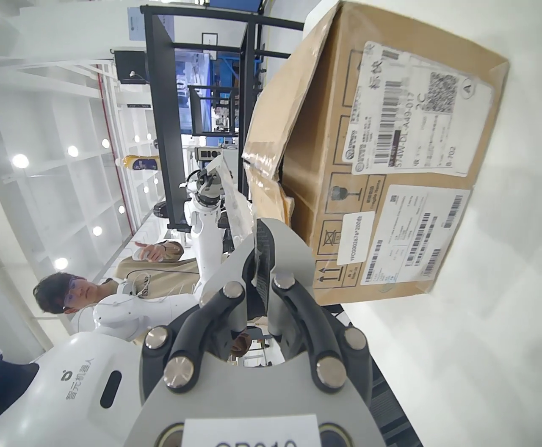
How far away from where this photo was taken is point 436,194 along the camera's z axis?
176mm

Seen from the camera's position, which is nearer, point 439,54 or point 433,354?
point 439,54

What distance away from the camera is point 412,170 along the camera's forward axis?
163mm

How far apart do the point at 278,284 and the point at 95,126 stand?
6.153 metres

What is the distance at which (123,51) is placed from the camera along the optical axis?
299.9 cm

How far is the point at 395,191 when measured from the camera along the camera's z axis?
6.63 inches

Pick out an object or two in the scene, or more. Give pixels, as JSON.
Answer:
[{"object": "loose tape strip", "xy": [235, 202]}]

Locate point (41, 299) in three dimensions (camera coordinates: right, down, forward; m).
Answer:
(-1.004, 0.331, 0.847)

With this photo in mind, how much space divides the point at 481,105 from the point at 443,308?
19.9 centimetres

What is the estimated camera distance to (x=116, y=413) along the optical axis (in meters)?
0.334

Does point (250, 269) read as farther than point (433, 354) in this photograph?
No

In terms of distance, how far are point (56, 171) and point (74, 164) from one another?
1.204 ft

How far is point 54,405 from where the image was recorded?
294mm

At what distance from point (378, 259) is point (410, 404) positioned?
21.9cm

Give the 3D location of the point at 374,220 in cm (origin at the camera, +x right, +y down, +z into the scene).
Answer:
(9.3, -0.3, 17.7)

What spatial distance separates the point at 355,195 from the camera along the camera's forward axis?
164 mm

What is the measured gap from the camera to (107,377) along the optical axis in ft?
1.210

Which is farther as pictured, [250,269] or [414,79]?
[414,79]
